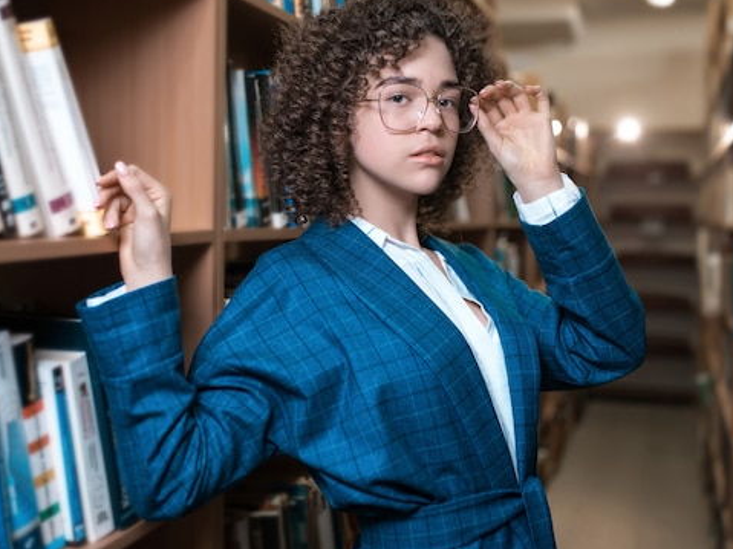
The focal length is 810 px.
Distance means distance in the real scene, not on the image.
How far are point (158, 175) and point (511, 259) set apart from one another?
1962 millimetres

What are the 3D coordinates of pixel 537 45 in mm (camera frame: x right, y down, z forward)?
(1219, -1632, 5708)

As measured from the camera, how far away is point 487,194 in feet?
8.08

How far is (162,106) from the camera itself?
106cm

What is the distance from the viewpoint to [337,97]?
1047mm

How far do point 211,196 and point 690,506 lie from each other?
332 cm

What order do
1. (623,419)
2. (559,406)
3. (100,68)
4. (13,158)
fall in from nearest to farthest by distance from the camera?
(13,158), (100,68), (559,406), (623,419)

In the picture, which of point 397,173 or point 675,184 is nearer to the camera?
point 397,173

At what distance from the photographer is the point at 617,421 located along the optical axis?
17.1 ft

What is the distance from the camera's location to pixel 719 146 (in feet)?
11.9

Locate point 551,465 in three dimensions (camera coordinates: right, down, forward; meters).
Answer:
(0.89, 0.92, 3.86)

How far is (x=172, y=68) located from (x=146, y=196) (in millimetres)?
278

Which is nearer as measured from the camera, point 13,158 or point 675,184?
point 13,158

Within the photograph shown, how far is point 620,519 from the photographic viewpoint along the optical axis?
11.4 ft

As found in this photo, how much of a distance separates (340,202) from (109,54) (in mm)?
361

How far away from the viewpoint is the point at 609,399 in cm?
587

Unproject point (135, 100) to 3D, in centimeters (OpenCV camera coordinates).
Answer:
(-30, -23, 107)

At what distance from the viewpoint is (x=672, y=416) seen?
17.6ft

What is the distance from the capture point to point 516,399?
1.01 m

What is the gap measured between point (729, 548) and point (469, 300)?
1.96 m

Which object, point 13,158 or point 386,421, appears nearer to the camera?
point 13,158

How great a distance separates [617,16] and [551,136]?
475 cm

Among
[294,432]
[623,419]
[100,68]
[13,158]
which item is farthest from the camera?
[623,419]
